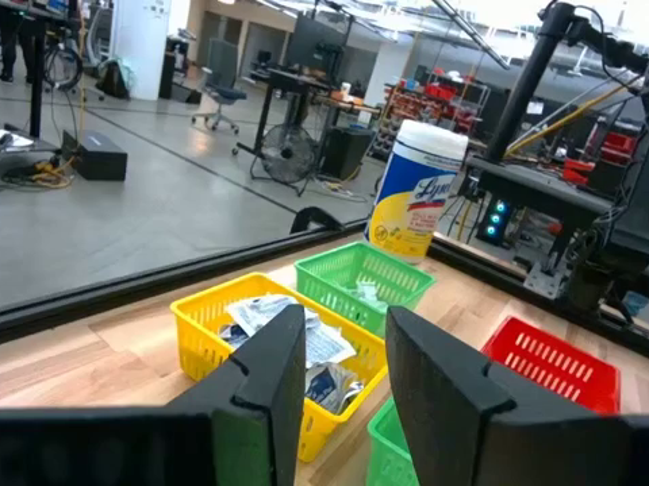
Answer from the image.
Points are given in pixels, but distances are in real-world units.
I want to know how far point [287, 173] is from point [222, 209].
=> 1.18 m.
Depth estimate for point [287, 173], please.
=> 3.97 m.
Order point [185, 70] and point [373, 369] by distance to the camera: which is closest?
=> Point [373, 369].
From this vantage point, how far off is point [30, 254]?
=> 1.93 m.
Point [373, 369] to point [323, 73], how far?
=> 3.82 m.
How long would a straight line from point [185, 70] to point [437, 304] be?
=> 5.23 m.
Going by depth from the camera, is point [222, 209] the nearer one relative to point [323, 73]? (Y/N)
=> Y.
Tell me the distance from the camera to point [437, 304].
=> 0.67 m.
